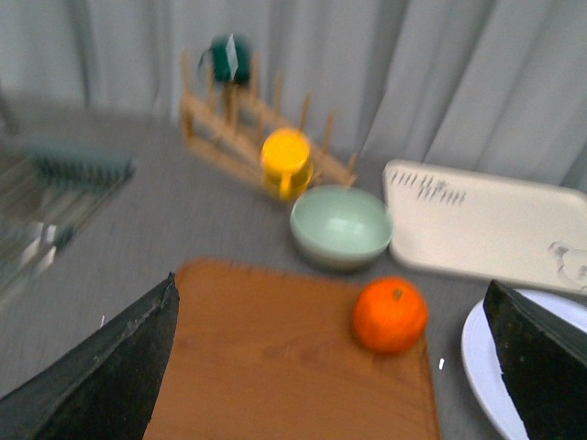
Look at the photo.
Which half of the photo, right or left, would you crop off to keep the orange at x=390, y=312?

left

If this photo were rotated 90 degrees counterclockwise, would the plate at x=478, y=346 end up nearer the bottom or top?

top

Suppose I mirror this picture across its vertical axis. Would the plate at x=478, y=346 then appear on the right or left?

left

